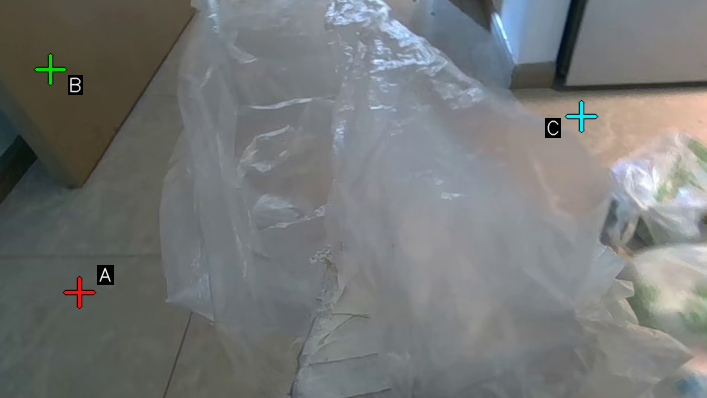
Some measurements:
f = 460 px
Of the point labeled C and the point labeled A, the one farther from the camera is the point labeled C.
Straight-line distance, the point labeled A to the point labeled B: 20.5 inches.
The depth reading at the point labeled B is 41.3 inches.
